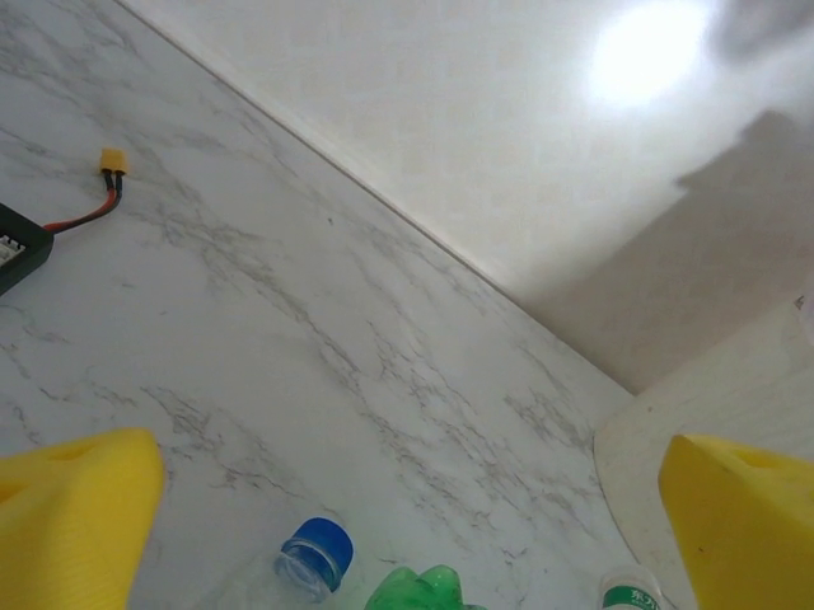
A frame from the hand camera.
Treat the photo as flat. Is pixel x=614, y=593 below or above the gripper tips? In the photo, pixel x=614, y=593 is below the gripper tips.
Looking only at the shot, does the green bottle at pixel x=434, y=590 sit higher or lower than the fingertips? The green bottle at pixel x=434, y=590 is lower in the shot.
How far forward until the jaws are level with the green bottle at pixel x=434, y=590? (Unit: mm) Still 68 mm.
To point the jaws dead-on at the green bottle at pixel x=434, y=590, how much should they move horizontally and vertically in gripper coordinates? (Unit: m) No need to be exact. Move the gripper 0.01 m right and 0.16 m down.
